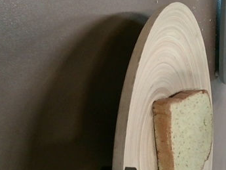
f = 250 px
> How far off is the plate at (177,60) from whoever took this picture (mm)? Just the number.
266
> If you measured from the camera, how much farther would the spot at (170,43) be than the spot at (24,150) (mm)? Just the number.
83
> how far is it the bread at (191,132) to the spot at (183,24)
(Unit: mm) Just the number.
116
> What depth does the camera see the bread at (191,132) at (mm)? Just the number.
273
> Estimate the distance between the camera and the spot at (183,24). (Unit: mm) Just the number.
253
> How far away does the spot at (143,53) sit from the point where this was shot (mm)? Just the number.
177
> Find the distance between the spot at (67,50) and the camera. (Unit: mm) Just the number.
186
